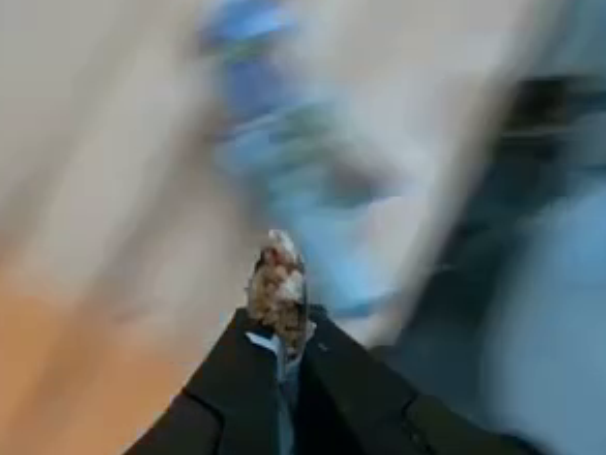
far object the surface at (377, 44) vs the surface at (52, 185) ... surface at (377, 44)
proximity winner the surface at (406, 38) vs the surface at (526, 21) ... surface at (406, 38)
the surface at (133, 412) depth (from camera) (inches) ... 13
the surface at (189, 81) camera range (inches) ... 13
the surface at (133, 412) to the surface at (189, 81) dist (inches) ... 7
